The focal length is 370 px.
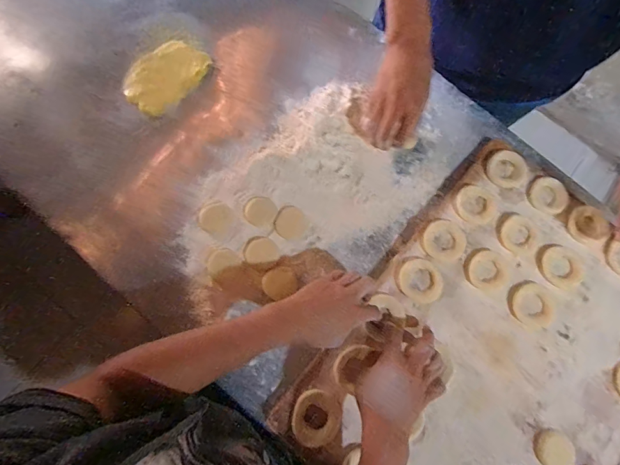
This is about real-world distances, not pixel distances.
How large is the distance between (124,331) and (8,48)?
0.510m

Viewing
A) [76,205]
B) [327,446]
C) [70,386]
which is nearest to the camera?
[70,386]

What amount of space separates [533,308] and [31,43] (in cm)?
92.7

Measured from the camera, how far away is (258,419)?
0.512m

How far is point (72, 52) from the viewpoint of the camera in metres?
0.636

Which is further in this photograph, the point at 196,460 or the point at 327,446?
the point at 327,446

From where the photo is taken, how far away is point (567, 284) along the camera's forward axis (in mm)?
570

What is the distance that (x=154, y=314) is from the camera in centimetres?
54.2

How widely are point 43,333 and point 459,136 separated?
0.717 m

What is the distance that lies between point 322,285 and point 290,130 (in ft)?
0.916

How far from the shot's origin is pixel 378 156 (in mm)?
629

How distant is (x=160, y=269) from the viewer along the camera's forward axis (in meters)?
0.556

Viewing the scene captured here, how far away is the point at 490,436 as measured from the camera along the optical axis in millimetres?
516

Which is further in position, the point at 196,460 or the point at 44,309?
the point at 44,309

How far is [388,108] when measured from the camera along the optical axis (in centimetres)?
56.5

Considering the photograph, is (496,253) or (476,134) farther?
(476,134)

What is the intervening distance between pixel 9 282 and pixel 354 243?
0.489m

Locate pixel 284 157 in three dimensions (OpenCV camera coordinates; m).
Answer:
(-0.041, -0.121, 0.591)

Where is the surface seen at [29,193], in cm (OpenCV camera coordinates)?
(-41.7, -5.7, 54.5)

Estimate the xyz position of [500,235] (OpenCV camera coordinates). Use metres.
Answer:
(0.306, 0.004, 0.587)

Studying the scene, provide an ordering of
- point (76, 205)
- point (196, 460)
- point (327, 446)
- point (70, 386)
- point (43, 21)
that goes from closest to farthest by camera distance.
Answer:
point (196, 460), point (70, 386), point (327, 446), point (76, 205), point (43, 21)

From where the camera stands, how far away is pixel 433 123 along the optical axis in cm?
65.1

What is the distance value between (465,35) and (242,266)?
20.60 inches
